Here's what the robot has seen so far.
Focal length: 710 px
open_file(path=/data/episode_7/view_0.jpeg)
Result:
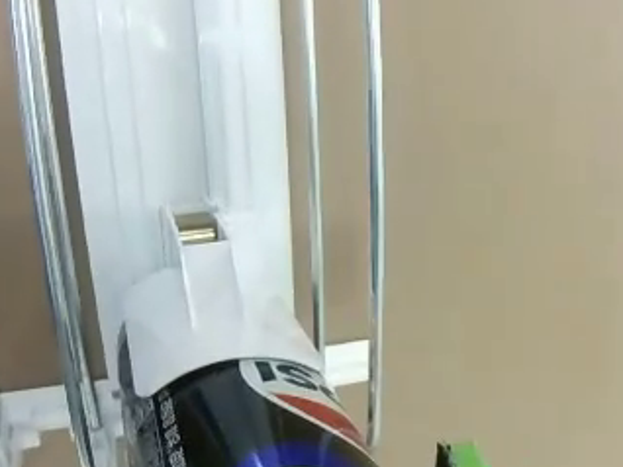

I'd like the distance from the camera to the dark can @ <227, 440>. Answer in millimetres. 134 mm.
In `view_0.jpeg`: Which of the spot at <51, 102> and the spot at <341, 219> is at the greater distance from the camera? The spot at <341, 219>.
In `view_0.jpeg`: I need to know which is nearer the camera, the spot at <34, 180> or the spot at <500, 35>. The spot at <34, 180>.
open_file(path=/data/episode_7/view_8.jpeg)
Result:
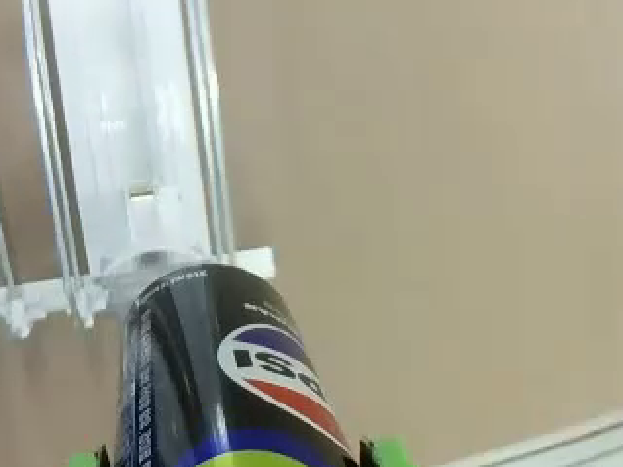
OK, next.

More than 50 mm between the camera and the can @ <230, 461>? Yes.
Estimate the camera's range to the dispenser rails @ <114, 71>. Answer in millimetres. 341 mm.
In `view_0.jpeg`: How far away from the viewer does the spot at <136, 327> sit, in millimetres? 191 mm.
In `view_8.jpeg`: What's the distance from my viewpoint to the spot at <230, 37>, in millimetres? 358 mm.
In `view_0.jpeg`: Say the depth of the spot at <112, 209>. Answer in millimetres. 209 mm.
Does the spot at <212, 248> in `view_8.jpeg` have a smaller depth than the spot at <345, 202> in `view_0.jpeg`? No.
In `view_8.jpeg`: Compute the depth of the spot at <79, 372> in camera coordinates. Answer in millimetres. 374 mm.
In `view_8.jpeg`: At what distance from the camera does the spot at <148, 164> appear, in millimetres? 355 mm.
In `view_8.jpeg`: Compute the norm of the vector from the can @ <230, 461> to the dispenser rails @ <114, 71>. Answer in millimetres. 269 mm.
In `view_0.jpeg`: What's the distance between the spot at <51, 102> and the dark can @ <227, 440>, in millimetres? 118 mm.
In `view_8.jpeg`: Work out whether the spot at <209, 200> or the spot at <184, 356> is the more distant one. The spot at <209, 200>.
